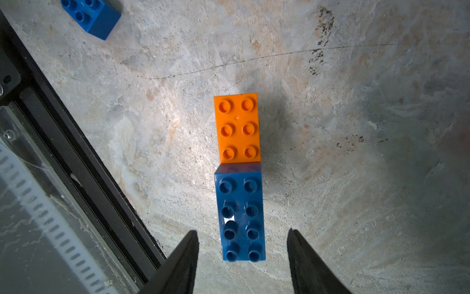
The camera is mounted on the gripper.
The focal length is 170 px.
[request] What lateral offset separates the orange brick located at x=237, y=127 from the gripper's fingertips?
[reply] 0.1 cm to the left
[request] The orange brick located at x=237, y=127: does the gripper go up or down in its camera picture to point straight at it?
[reply] up
[request] How far is the fingertip position from the long dark blue brick located at x=240, y=203?
[reply] ~2.1 cm
[request] Along the line the hand is pointing, how far ahead of the fingertips does the orange brick located at x=237, y=127 lie?
[reply] ~5.1 cm
